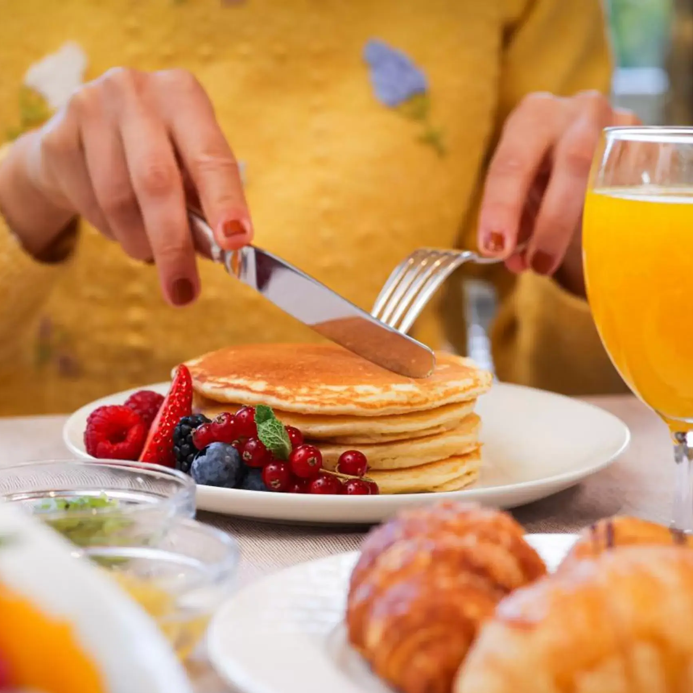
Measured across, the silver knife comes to 17 millimetres.
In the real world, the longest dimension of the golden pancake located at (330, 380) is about 118 millimetres.
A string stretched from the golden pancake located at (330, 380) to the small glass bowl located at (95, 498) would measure 176 millimetres.
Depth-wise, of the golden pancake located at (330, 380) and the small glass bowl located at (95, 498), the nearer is the small glass bowl.
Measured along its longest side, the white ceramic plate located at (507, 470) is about 224 millimetres.
